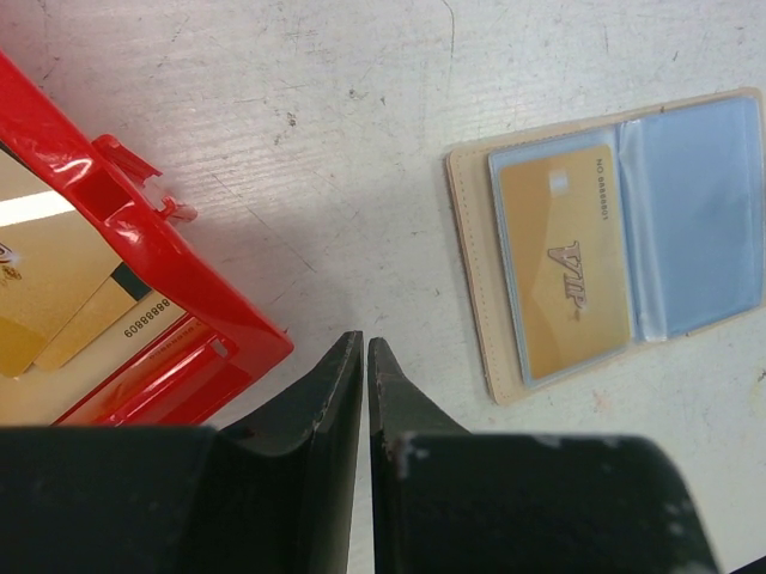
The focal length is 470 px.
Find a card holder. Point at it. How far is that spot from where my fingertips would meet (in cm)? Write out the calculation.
Where the fingertips would meet: at (364, 346), depth ≈ 14.9 cm
Card holder: at (628, 214), depth ≈ 19.5 cm
Forward = object depth - fingertip depth = 19.5 - 14.9 = 4.6 cm
Right of the fingertips ≈ 10.8 cm
Down from the fingertips ≈ -5.0 cm
Total distance = √(forward² + right² + down²) = √(4.6² + 10.8² + (-5.0)²) = 12.8 cm
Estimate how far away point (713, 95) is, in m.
0.206
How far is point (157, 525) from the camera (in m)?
0.029
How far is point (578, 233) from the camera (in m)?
0.187
